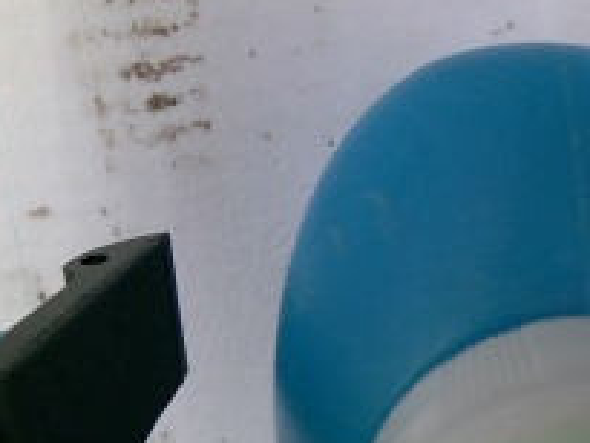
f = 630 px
(1) Do you think point (7,271) or point (246,10) is closer to the camera?
(A) point (7,271)
(B) point (246,10)
Solution: (B) point (246,10)
(2) Can you tell how far point (47,122) is from the camera?
(A) 75mm
(B) 234mm
(C) 132mm
Solution: (B) 234mm
(3) Please compute the straight-line distance between point (246,10) and point (47,122).
(A) 45mm
(B) 79mm
(C) 242mm
(D) 138mm
Solution: (B) 79mm
(4) Give an estimate of the distance between point (18,47) and point (7,271).
(A) 55mm
(B) 79mm
Solution: (B) 79mm
(5) distance from point (332,33) to point (254,375)?
(A) 205mm
(B) 126mm
Solution: (B) 126mm
(6) What distance is point (214,234) from the camera at?
(A) 414mm
(B) 744mm
(C) 230mm
Solution: (C) 230mm
(7) How far is point (18,47) from where the picture was taken?
(A) 128mm
(B) 71mm
(C) 231mm
(D) 418mm
Solution: (C) 231mm
